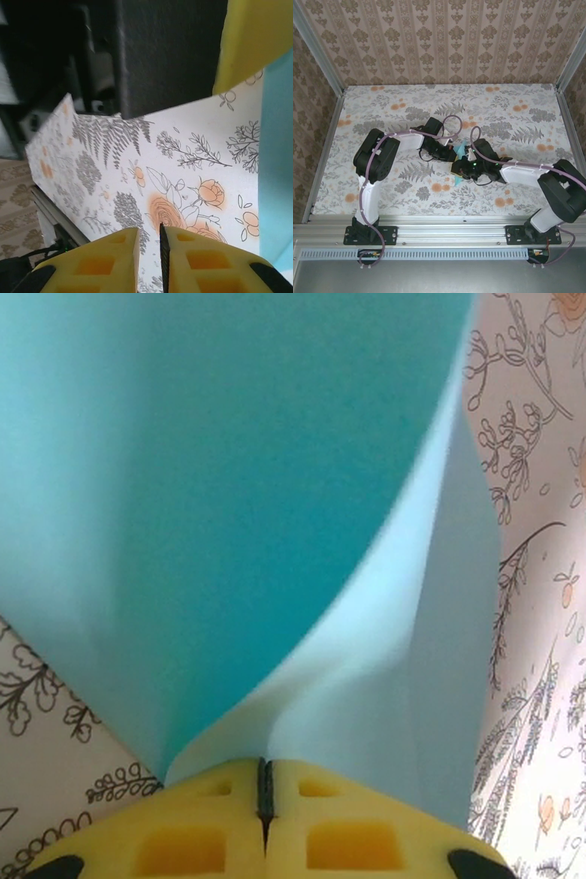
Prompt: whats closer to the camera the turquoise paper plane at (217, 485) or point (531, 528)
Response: The turquoise paper plane at (217, 485)

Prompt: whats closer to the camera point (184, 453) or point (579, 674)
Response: Point (184, 453)

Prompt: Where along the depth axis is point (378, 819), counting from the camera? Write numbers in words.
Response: Seven centimetres

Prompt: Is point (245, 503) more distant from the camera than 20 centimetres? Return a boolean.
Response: False

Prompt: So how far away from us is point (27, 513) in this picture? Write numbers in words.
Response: Six centimetres

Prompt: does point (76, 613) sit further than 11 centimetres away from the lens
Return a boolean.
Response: False

